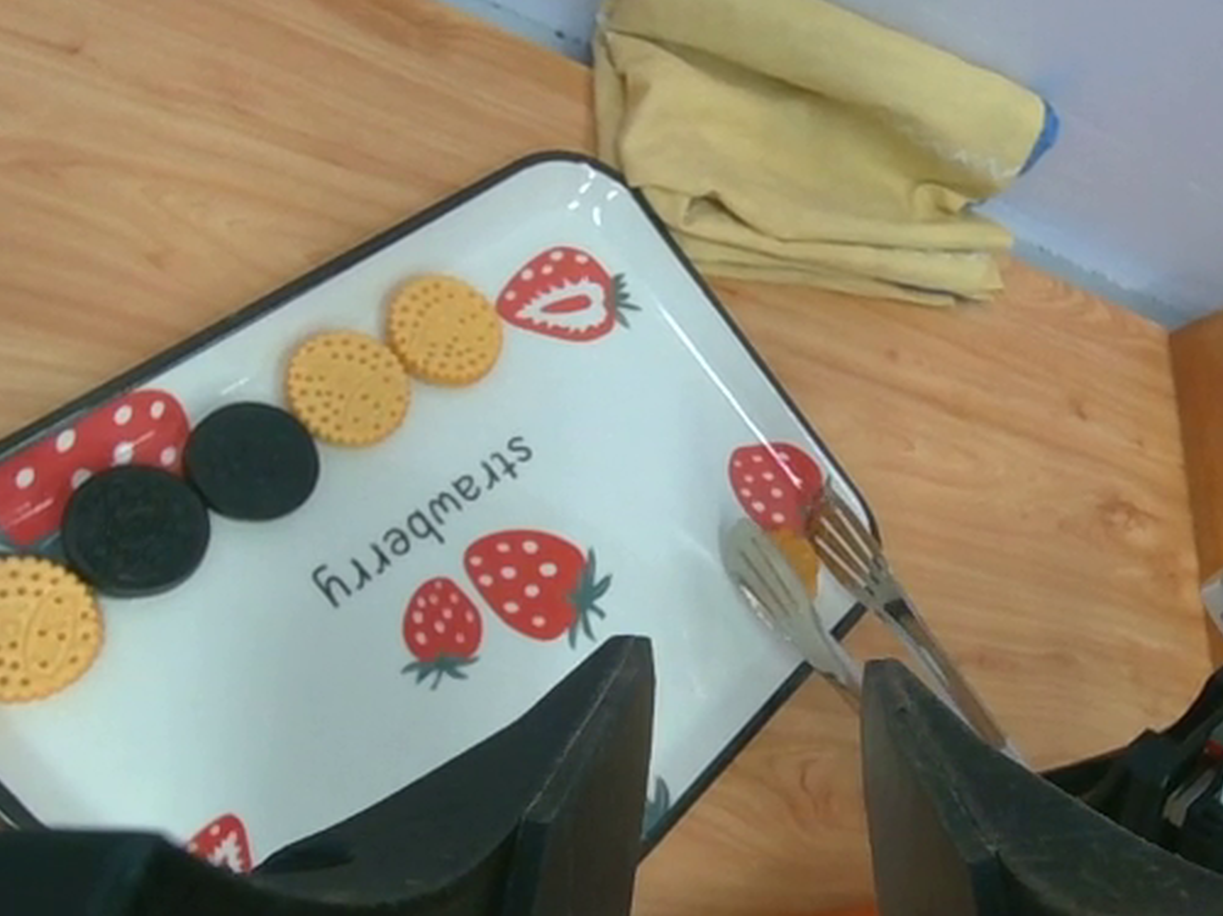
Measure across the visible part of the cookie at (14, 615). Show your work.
Real size ≈ 4.7 cm
Endpoints: (14, 558), (14, 702)
Size in the image = 702 - 558 = 144 px
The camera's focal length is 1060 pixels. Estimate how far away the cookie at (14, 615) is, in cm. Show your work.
Distance from the camera = focal length × real size / size in the image = 1060 × 4.7 / 144 = 34.6 cm
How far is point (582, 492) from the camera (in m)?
0.47
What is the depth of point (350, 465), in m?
0.42
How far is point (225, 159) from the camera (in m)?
0.42
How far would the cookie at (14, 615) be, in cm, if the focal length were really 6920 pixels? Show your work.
Distance from the camera = focal length × real size / size in the image = 6920 × 4.7 / 144 = 225.9 cm
